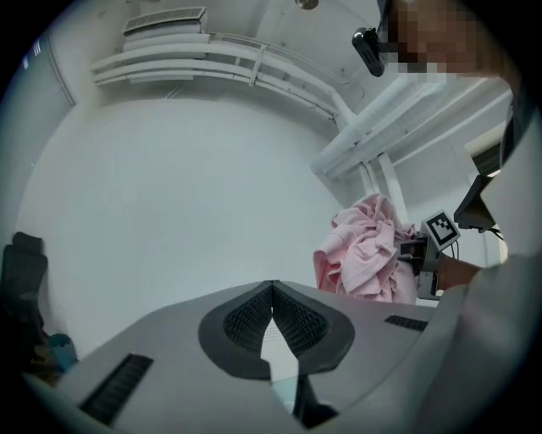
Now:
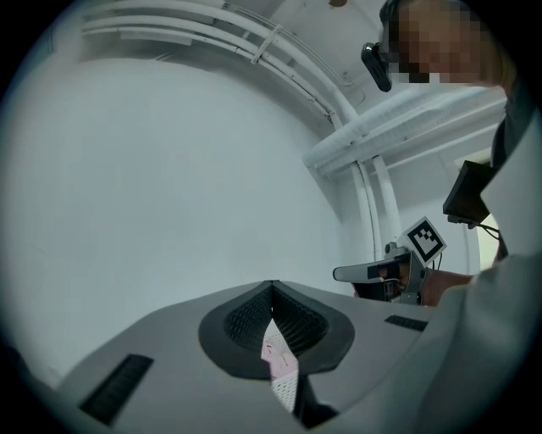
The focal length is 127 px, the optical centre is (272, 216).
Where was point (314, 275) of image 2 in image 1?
hidden
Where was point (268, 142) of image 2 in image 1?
[276, 158]
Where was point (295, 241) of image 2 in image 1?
[303, 241]
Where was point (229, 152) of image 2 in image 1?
[242, 172]
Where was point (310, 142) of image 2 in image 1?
[317, 148]
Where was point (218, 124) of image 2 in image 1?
[231, 150]
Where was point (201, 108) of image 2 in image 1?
[217, 139]
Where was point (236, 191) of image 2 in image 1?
[249, 203]
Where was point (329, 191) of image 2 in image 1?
[340, 193]
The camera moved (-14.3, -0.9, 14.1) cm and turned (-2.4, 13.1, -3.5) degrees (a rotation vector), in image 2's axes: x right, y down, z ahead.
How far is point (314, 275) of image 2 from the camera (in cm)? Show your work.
Same point in image 1: hidden, so can't triangulate
Depth ≈ 83.4 cm
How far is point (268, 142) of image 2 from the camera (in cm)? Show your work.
Same point in image 1: (276, 158)
Lens distortion: too large to triangulate
Depth ≈ 85.5 cm
